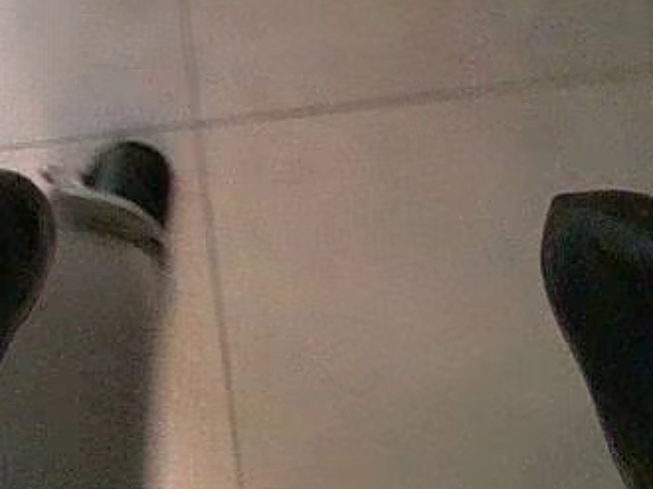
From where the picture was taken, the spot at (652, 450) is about 8.9 cm away.
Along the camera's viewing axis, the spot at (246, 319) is 63.5 cm out.
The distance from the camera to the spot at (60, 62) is 57.3 cm.
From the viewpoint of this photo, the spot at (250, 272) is 62.7 cm away.
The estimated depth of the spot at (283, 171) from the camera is 61.6 cm.
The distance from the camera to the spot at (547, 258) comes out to 11.0 cm.
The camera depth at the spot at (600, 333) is 9.7 cm.
